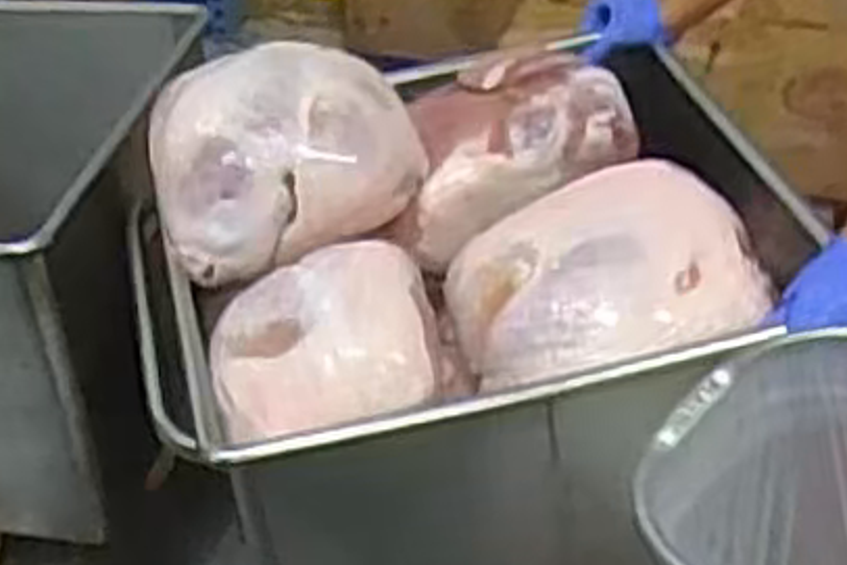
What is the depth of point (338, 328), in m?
1.362
